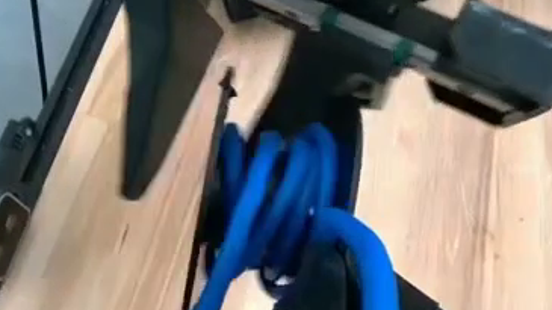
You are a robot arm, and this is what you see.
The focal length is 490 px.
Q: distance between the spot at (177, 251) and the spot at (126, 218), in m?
0.039

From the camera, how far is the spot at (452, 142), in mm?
395

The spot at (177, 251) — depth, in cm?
31.5

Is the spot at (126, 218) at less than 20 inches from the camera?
yes

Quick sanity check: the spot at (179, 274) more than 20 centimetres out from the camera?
yes

